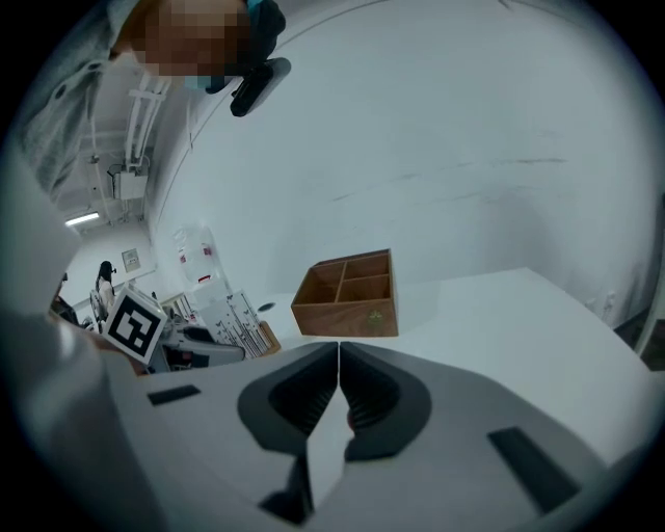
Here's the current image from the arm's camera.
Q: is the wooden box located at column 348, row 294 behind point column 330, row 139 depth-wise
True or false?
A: False.
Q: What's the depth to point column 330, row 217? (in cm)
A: Its depth is about 61.0 centimetres.
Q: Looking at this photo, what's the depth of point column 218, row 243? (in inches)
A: 39.4 inches or so.
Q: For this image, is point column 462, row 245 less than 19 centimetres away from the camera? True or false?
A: False.
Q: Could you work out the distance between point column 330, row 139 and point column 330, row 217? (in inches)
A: Just about 12.3 inches.
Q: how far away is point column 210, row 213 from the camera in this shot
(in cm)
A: 95.2 centimetres from the camera.
